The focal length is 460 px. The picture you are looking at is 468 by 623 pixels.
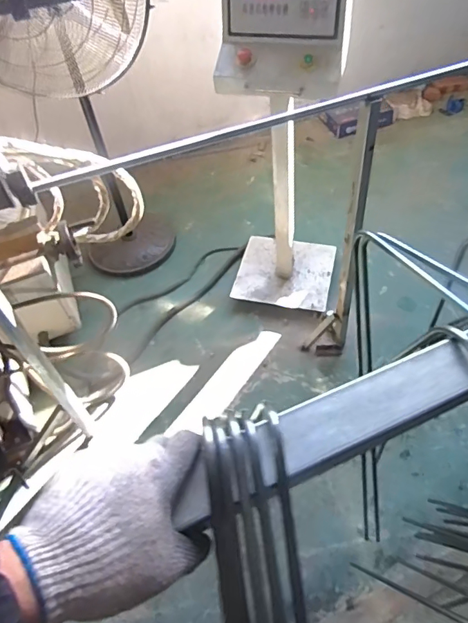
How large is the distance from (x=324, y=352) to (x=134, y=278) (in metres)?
0.979

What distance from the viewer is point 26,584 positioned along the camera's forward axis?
0.314 meters

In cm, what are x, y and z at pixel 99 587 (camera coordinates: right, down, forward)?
(-8.7, 17.7, 32.8)

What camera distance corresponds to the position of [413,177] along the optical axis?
2498 millimetres

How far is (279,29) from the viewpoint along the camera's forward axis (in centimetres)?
121.6

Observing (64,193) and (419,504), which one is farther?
(64,193)

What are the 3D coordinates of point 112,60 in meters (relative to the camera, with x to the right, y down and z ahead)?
(-0.364, -0.759, 1.318)

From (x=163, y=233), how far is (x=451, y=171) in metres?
1.556

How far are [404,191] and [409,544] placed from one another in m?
1.818

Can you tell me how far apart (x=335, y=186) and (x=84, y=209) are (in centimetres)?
133.6

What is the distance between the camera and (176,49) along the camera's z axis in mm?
2194

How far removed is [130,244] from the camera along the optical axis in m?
2.170

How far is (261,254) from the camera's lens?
6.696 ft

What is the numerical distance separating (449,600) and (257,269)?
1248 millimetres

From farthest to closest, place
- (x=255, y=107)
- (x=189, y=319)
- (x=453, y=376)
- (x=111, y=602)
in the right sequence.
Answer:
(x=255, y=107) > (x=189, y=319) > (x=453, y=376) > (x=111, y=602)

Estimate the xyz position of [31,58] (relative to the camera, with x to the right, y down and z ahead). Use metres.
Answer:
(-0.659, -0.833, 1.439)

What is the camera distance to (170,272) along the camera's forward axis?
2.163 m

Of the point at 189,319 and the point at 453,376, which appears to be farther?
the point at 189,319

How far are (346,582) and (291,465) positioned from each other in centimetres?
115.8

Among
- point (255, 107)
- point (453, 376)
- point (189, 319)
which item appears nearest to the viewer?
point (453, 376)

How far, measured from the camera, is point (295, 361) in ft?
5.869

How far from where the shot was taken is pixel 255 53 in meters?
1.246

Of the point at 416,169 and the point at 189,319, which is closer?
the point at 189,319
